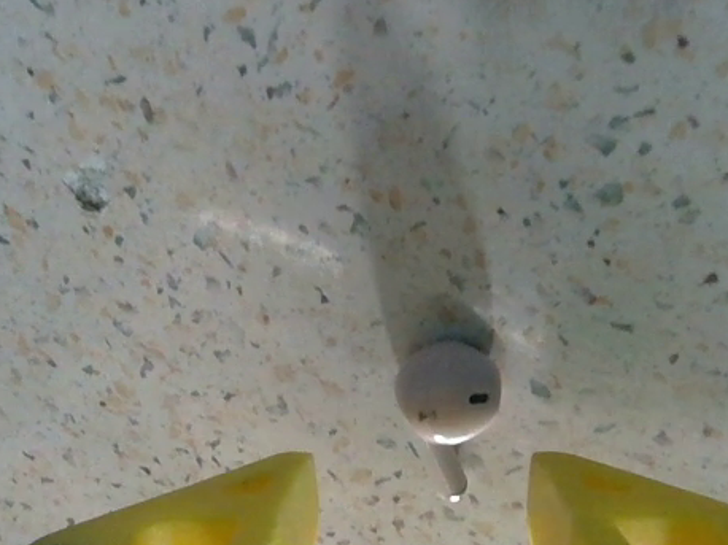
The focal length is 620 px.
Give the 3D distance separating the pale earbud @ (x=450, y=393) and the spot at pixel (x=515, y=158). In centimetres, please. 3.7
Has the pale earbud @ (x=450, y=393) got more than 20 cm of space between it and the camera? no
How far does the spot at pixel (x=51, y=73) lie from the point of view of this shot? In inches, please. 3.9
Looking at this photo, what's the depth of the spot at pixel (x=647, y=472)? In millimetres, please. 102
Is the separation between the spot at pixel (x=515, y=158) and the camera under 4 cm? no
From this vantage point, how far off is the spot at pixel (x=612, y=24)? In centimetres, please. 7.2
